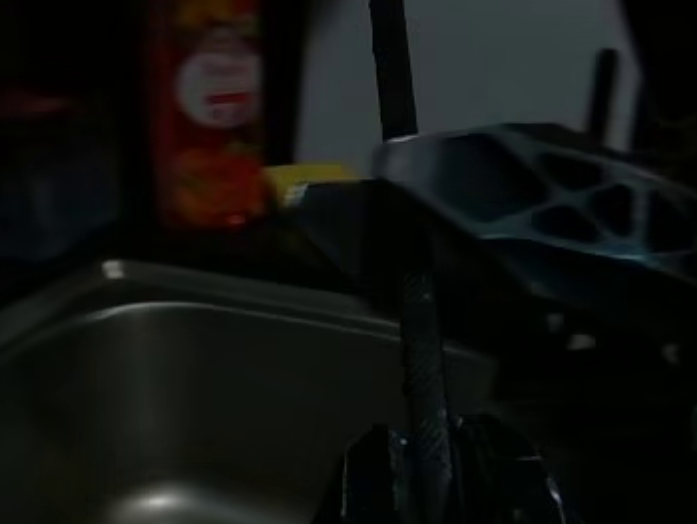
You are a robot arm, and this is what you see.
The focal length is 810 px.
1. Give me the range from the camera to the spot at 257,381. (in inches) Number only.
23.7
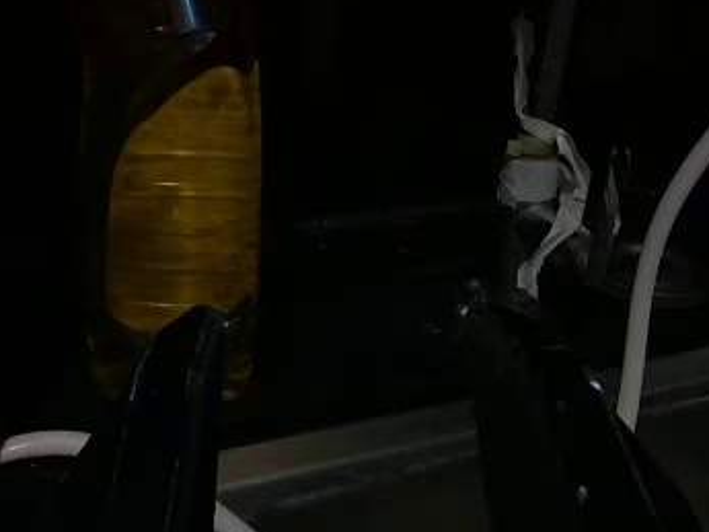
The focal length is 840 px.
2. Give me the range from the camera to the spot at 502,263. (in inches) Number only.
17.9
